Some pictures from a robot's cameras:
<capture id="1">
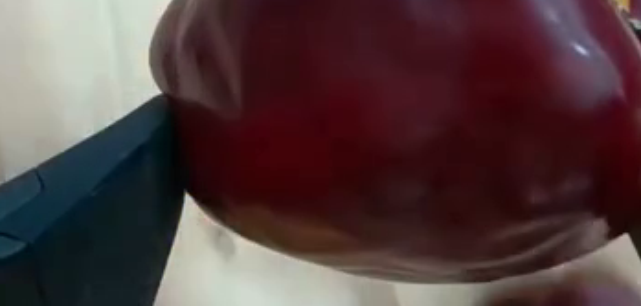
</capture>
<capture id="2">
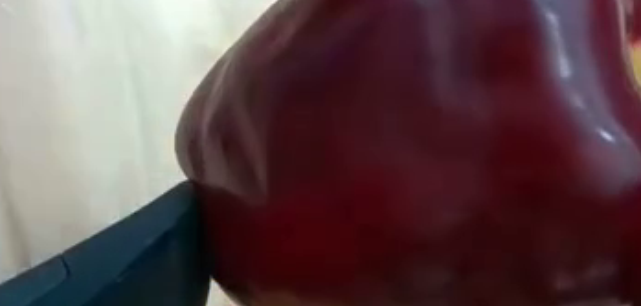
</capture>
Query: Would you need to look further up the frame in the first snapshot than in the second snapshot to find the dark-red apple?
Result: yes
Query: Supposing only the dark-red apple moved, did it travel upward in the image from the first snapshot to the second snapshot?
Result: no
